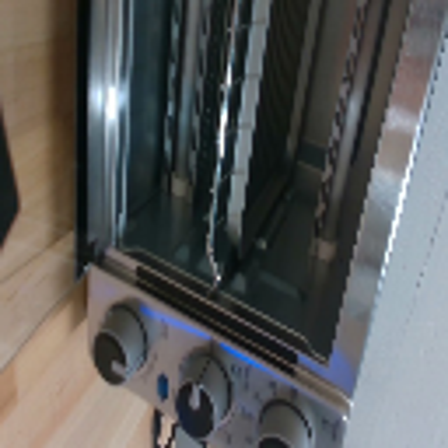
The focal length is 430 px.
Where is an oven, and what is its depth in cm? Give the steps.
Pixel: (246, 166)
Endpoints: (78, 224), (397, 224)
Span in pixels = 397 − 78 = 319 px
Physical span ≈ 21.3 cm
Distance from the camera = focal length × physical span / span in pixels = 430 × 21.3 / 319 = 28.7 cm
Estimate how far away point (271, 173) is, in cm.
44.7
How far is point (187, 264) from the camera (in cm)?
32.6
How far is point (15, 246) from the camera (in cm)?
27.3
